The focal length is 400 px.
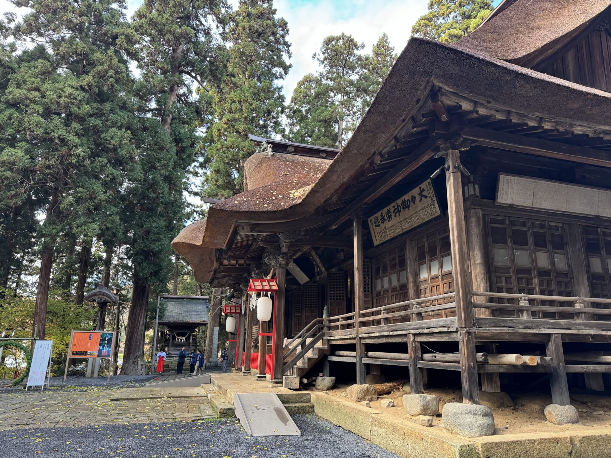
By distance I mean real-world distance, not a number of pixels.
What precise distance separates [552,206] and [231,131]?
19148 millimetres

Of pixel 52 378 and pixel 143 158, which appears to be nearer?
pixel 52 378

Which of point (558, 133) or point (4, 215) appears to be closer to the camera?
point (558, 133)

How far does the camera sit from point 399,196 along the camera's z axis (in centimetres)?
802

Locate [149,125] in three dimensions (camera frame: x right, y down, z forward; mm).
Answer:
(-8329, -5502, 21344)

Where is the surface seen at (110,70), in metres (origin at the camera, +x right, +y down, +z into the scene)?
(-9.30, -7.58, 19.16)

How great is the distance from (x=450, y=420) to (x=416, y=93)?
12.5ft

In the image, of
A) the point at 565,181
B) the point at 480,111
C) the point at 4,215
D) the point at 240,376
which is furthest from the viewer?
the point at 4,215

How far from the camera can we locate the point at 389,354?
21.7 ft

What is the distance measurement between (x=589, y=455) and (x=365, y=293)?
19.1 ft

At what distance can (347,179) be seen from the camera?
6.79 metres

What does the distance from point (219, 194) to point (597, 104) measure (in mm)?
18930

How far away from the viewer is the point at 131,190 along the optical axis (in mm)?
20344

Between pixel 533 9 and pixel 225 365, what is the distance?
19285 millimetres

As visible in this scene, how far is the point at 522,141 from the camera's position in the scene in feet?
18.4

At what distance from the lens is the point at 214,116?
27766 millimetres

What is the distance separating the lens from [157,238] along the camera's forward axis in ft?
65.6

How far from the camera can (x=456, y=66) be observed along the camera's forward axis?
4.46m

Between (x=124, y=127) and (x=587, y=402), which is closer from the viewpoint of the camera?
(x=587, y=402)

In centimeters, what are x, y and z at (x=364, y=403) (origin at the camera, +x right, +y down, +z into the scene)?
(91, 268, 617)

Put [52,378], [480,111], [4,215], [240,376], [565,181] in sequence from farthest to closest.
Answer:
[4,215], [52,378], [240,376], [565,181], [480,111]

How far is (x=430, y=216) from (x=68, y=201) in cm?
1568

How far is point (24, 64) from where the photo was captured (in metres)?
18.5
